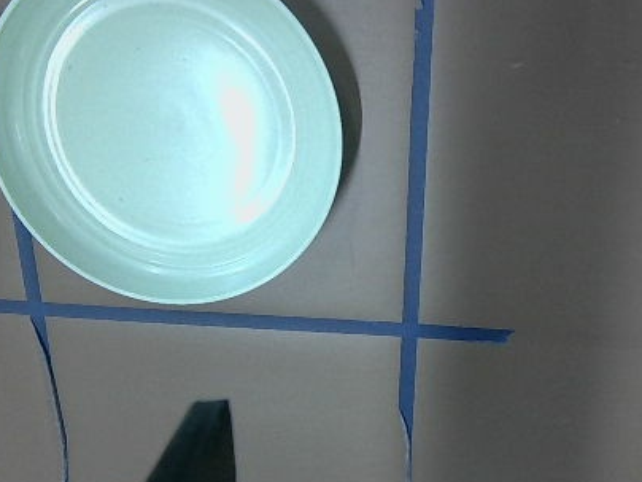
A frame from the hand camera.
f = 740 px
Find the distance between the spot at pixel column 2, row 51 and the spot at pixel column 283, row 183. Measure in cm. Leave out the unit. 16.0
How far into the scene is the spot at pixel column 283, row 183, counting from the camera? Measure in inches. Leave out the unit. 16.5
